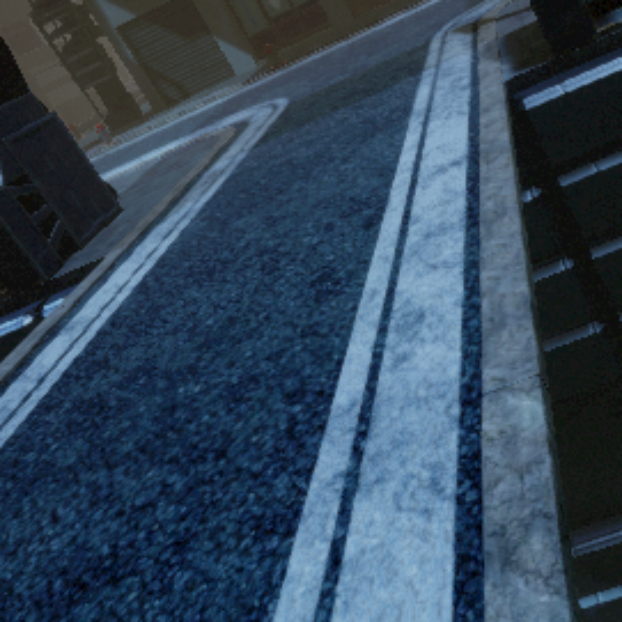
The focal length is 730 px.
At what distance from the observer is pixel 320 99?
37.8 ft

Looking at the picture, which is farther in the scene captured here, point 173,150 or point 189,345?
point 173,150

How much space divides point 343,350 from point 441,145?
2.92 metres

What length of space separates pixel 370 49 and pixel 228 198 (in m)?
6.34

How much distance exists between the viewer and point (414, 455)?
3.27m

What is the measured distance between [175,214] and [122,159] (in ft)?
25.2

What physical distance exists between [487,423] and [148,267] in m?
5.52

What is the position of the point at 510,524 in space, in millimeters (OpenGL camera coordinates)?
(708, -725, -2637)

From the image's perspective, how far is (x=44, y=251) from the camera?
32.4 feet

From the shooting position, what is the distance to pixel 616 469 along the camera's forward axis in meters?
9.46

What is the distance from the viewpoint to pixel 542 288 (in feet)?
26.3

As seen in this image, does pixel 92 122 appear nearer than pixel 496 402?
No

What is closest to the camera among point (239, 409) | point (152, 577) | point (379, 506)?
point (379, 506)

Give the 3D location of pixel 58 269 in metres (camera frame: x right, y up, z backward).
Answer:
(-2.95, 0.62, -9.97)

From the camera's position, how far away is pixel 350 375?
4.10 meters

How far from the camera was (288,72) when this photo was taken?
53.9 feet

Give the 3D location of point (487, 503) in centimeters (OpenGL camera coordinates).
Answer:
(66, -69, -277)

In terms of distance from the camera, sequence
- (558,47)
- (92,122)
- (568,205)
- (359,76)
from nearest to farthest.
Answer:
1. (558,47)
2. (568,205)
3. (359,76)
4. (92,122)

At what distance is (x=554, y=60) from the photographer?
277 inches

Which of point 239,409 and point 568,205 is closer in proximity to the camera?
point 239,409

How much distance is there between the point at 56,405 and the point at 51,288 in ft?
13.3

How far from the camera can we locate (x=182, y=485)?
4.14 meters

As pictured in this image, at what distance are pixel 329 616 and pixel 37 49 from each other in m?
38.2
